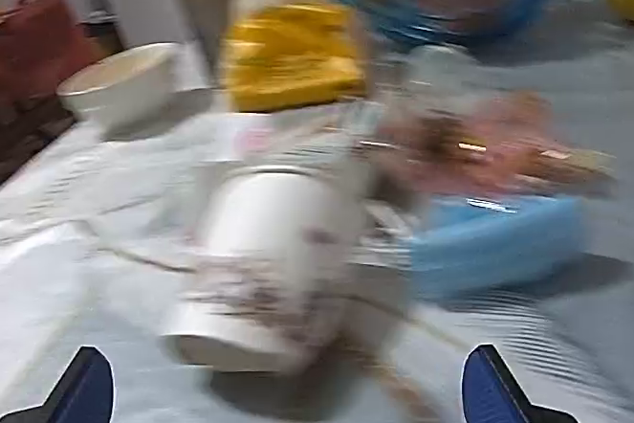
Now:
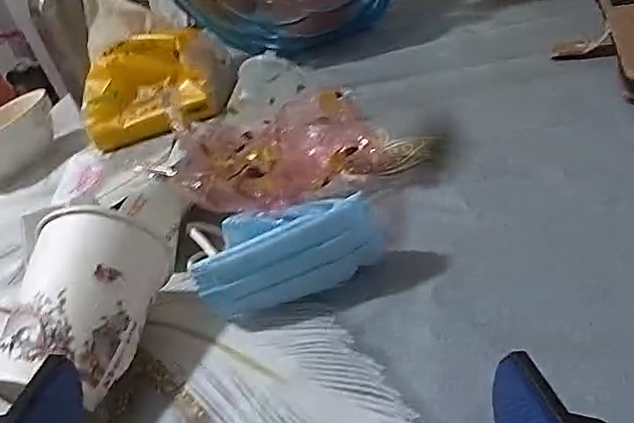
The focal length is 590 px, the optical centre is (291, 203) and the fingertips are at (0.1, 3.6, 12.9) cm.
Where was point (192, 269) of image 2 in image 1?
[377, 245]
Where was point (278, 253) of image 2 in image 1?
[488, 239]
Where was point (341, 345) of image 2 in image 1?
[547, 333]
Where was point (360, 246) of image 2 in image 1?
[560, 243]
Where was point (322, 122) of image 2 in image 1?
[512, 122]
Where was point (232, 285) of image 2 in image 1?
[443, 265]
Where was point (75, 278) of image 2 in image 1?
[285, 236]
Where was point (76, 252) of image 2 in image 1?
[283, 211]
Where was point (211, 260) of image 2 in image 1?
[416, 238]
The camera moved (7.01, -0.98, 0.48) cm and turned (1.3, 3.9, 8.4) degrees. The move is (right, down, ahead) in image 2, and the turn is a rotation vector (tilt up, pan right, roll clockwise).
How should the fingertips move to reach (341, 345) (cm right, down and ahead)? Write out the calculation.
Match in image 1: (547, 333)
Lens distortion: too large to triangulate
Estimated depth ≈ 20.5 cm
Right of the camera = (x - centre x) · depth / focal length = (341 - 291) · 20.5 / 590 = 1.7 cm
Down from the camera = (y - centre y) · depth / focal length = (345 - 203) · 20.5 / 590 = 4.9 cm
From the fingertips = (right, down, depth) - fingertips = (1.7, 4.9, 20.5) - (0.1, 3.6, 12.9) = (1.6, 1.3, 7.6) cm
Between the fingers? no
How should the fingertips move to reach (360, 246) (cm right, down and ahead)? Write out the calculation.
Match in image 1: (560, 243)
Lens distortion: too large to triangulate
Estimated depth ≈ 22.2 cm
Right of the camera = (x - centre x) · depth / focal length = (360 - 291) · 22.2 / 590 = 2.6 cm
Down from the camera = (y - centre y) · depth / focal length = (246 - 203) · 22.2 / 590 = 1.6 cm
From the fingertips = (right, down, depth) - fingertips = (2.6, 1.6, 22.2) - (0.1, 3.6, 12.9) = (2.5, -2.0, 9.3) cm
Between the fingers? no
